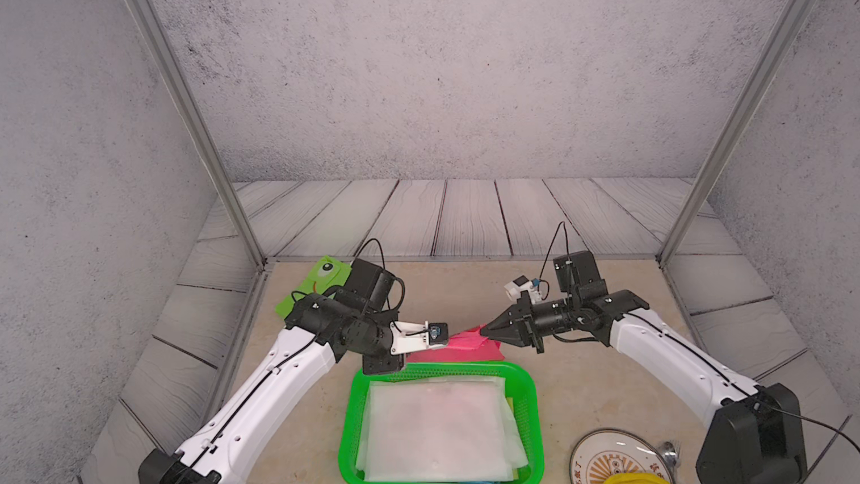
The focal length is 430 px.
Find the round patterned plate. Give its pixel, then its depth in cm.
(600, 455), 86.5 cm
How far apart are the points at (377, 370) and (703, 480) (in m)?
0.453
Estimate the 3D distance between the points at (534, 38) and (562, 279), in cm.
49.3
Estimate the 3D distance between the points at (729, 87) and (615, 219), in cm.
38.4
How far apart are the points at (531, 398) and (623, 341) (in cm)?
31.3
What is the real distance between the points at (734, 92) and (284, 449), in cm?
121.4
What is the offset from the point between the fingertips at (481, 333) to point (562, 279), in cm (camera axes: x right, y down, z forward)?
12.6, -9.6, -7.0
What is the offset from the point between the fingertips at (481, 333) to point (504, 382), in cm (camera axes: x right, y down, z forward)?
6.1, 11.4, 12.2
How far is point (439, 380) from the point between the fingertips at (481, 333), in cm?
18.7
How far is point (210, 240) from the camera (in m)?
1.034
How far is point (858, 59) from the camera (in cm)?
68.6
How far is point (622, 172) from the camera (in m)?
1.067
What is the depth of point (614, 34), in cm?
83.3
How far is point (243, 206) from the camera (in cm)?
113.5
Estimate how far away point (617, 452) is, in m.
0.867
